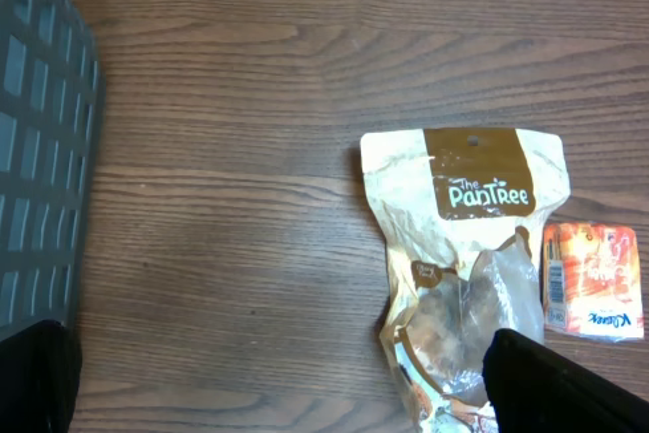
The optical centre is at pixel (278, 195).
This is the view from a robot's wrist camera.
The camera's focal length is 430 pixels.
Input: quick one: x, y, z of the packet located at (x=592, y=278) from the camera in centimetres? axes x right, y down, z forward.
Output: (21.4, 5.6, 29.0)
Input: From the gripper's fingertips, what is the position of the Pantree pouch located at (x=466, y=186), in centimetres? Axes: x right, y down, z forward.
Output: (12.4, -3.9, 18.6)
